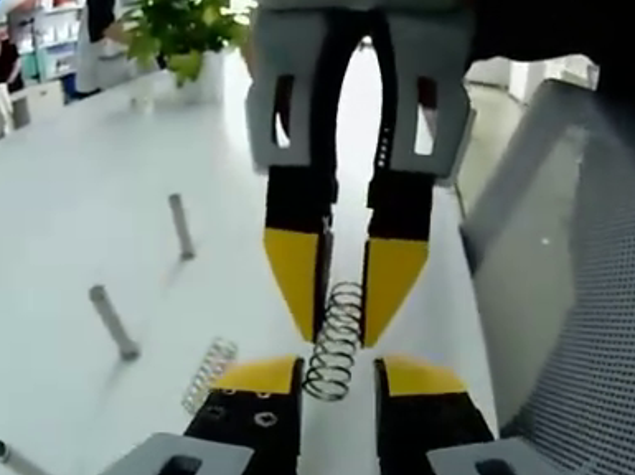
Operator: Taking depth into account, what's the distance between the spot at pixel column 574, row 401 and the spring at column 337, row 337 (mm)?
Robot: Approx. 145 millimetres.
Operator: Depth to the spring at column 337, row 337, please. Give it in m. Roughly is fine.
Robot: Approx. 0.13 metres.
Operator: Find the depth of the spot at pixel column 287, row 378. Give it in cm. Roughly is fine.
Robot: Approx. 10 centimetres.
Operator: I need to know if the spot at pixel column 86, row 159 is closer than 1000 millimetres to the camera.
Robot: Yes.
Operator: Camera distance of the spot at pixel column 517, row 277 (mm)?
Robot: Approx. 242 millimetres.
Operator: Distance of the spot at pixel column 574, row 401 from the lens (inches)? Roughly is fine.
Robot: Approx. 6 inches.
